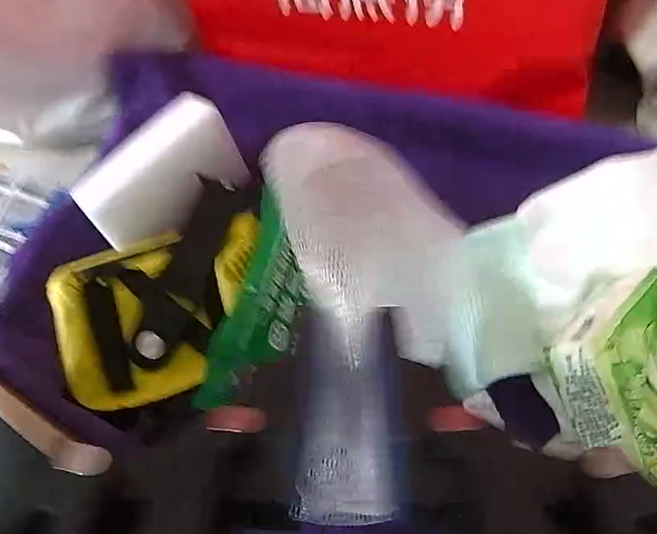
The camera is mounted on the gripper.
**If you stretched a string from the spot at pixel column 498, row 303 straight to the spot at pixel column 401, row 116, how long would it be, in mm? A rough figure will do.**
The distance is about 117 mm.

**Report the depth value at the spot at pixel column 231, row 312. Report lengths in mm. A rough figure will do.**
The camera is 193 mm from the spot at pixel column 231, row 312.

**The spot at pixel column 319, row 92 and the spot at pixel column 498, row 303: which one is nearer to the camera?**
The spot at pixel column 498, row 303 sits closer.

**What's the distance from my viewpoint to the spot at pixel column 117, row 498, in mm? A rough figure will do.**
68 mm or so.

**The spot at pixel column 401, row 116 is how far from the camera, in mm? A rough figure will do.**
I'd say 248 mm.

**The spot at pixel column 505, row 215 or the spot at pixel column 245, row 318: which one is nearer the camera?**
The spot at pixel column 245, row 318 sits closer.

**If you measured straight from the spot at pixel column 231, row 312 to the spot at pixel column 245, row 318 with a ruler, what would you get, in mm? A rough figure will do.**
About 6 mm apart.

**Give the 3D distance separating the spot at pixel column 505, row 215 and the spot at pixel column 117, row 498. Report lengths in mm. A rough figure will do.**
My estimate is 210 mm.

